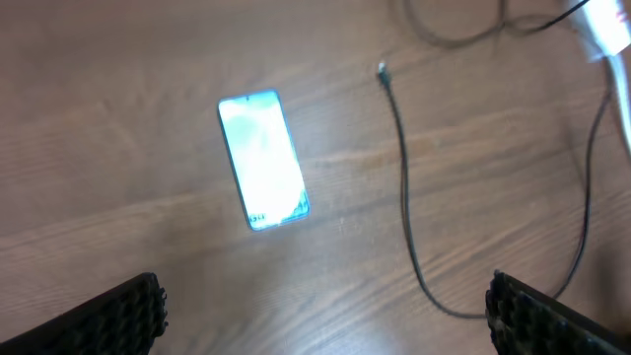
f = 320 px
- How much approach distance remains between the fingertips and the phone seen at [266, 168], in millimetres? Number only.
= 276
- In order to align with the phone seen at [266, 168], should the arm translate left or right?
= left
